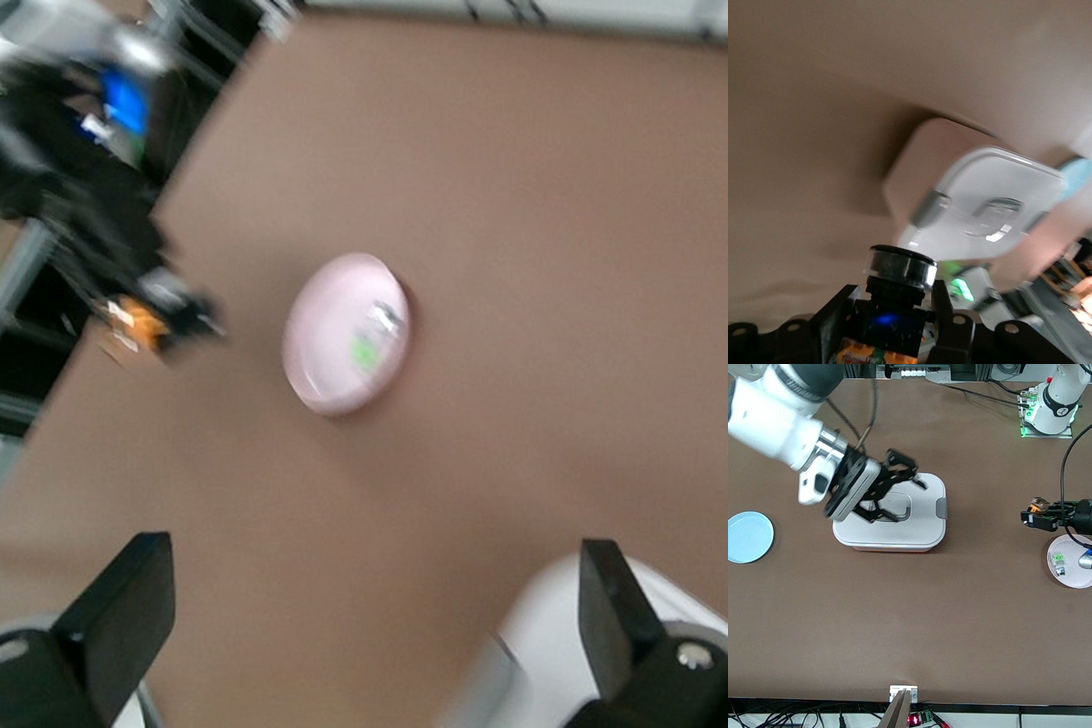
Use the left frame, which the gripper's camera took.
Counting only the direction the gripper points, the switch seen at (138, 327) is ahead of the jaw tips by 28.6 centimetres.
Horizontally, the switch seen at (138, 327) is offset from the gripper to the left.
